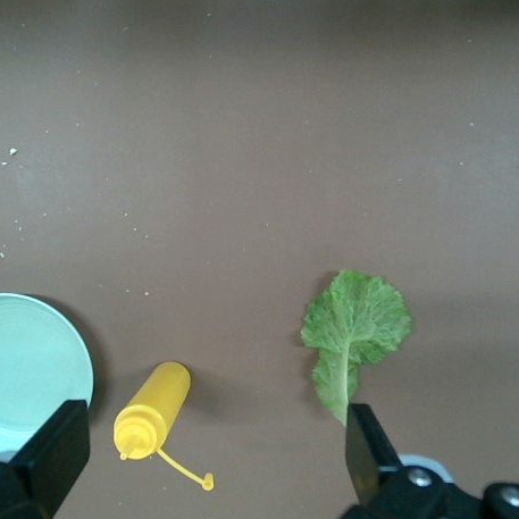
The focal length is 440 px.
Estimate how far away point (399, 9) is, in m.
0.49
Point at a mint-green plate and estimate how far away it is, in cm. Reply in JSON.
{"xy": [6, 359], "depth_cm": 52.5}
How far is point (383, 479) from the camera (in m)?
0.11
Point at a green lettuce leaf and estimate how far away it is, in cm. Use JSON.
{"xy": [357, 321], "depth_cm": 49.9}
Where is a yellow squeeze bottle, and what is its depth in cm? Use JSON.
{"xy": [142, 426], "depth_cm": 37.8}
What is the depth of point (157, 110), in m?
0.51
